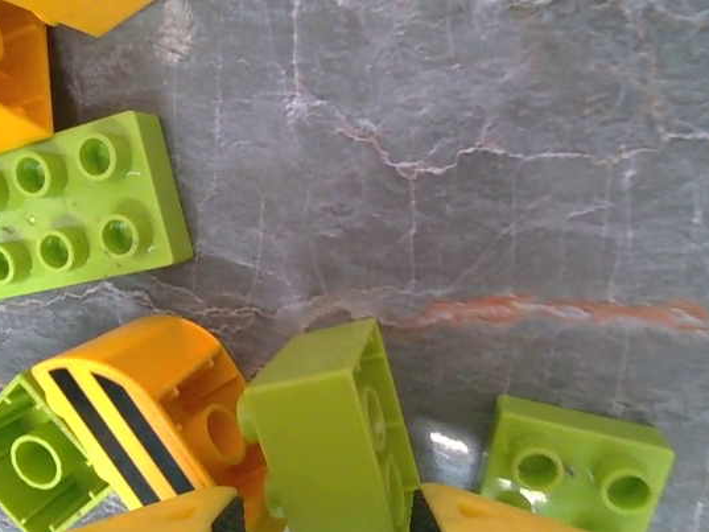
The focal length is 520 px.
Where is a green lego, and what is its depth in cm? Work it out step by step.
Pixel: (74, 207)
Edges: (25, 146), (61, 286)
Apparent size = sqrt((61 - 25)^2 + (286 - 146)^2) = 145 px
Physical size: about 3.0 cm
Distance from the camera = focal length * physical size / apparent size = 520 * 3.0 / 145 = 10.8 cm
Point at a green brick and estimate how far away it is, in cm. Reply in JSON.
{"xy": [590, 471], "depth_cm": 9.8}
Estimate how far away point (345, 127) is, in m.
0.102
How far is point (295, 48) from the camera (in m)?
0.100
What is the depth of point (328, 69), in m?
0.100
